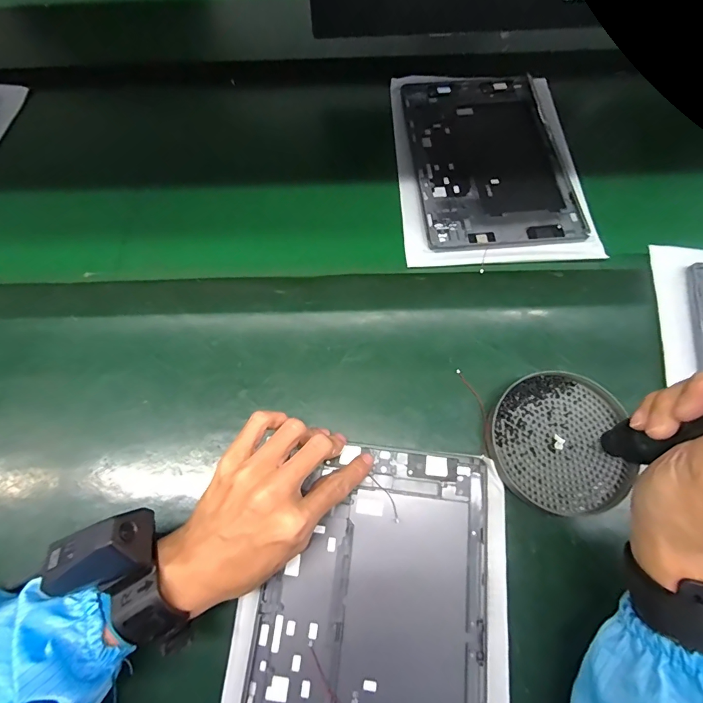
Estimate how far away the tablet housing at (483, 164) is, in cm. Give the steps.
Edges: (400, 88), (588, 235)
Actual size ~ 27.4 cm
Size in the image = sqrt((588 - 400)**2 + (235 - 88)**2) = 239 px
Focal length ~ 390 px
Depth = focal length * actual size / size in the image = 390 * 27.4 / 239 = 44.7 cm
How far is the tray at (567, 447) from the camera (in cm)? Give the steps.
Edges: (496, 467), (639, 467)
Actual size ~ 11.8 cm
Size in the image = 639 - 496 = 143 px
Depth = focal length * actual size / size in the image = 390 * 11.8 / 143 = 32.2 cm
